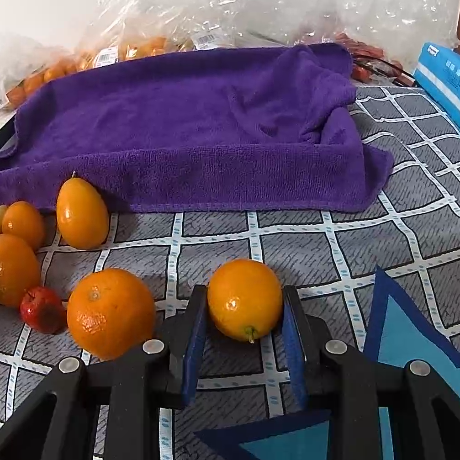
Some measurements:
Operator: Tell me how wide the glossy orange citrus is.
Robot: 29mm.
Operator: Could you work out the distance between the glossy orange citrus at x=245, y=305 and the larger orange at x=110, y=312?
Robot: 51mm.
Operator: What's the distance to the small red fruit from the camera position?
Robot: 105mm.
